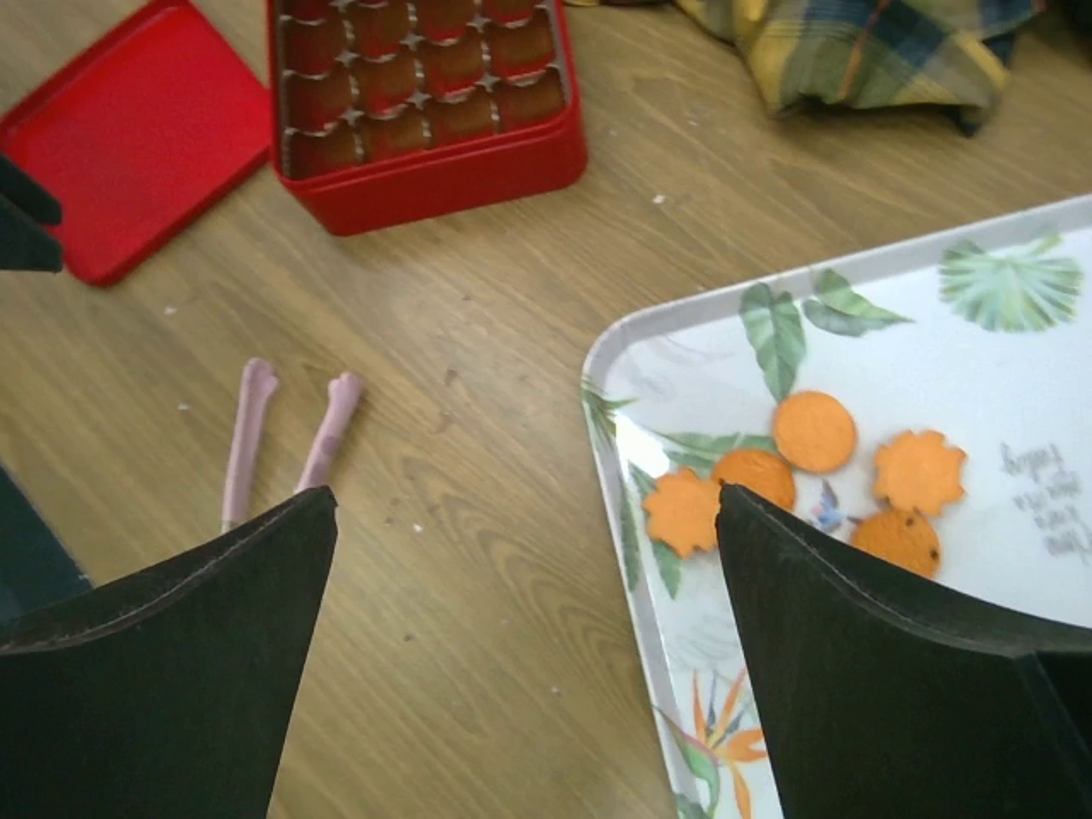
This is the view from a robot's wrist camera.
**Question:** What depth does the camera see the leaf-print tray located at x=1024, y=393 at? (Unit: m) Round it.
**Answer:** That's 0.34 m.

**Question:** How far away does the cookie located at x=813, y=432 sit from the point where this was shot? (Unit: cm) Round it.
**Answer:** The depth is 35 cm.

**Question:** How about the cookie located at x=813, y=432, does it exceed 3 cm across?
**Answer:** Yep

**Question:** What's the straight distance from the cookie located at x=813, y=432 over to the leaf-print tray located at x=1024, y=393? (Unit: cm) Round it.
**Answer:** Best guess: 11 cm.

